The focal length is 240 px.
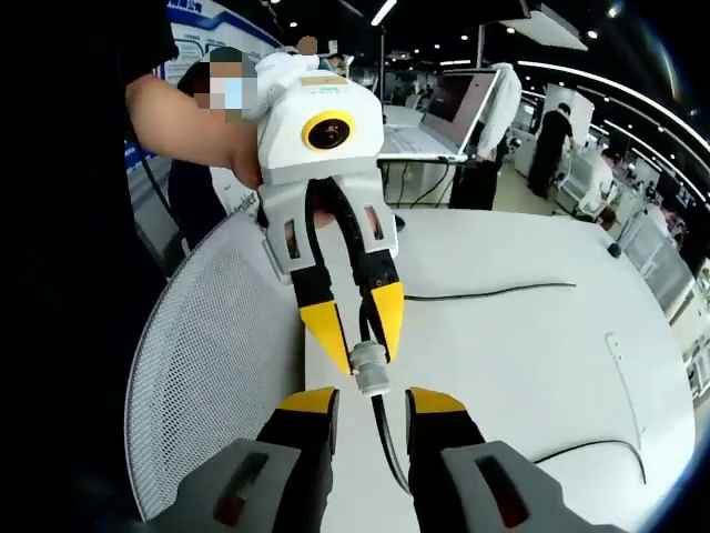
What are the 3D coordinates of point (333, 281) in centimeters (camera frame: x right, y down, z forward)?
(-5.1, 1.0, 38.0)

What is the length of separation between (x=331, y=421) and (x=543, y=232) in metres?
0.706

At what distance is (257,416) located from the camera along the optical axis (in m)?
0.211

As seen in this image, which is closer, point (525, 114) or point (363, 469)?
point (363, 469)

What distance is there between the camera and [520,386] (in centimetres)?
24.6

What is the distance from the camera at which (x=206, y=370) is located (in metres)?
0.184

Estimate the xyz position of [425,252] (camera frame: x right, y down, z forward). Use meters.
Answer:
(0.116, -0.044, 0.435)

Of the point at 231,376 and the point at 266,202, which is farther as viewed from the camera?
the point at 231,376

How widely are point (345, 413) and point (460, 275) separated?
0.968 feet

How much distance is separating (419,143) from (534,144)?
3.330m

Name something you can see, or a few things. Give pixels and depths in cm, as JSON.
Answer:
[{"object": "gland", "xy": [367, 370], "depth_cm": 11.5}]

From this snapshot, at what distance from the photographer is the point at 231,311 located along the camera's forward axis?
24.1 centimetres

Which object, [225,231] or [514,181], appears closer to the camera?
[225,231]

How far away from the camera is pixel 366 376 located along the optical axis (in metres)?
0.113

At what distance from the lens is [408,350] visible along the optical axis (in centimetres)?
29.6

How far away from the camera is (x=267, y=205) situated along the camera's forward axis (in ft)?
0.420

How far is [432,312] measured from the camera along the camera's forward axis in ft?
1.113

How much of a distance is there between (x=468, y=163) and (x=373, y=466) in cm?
58.4
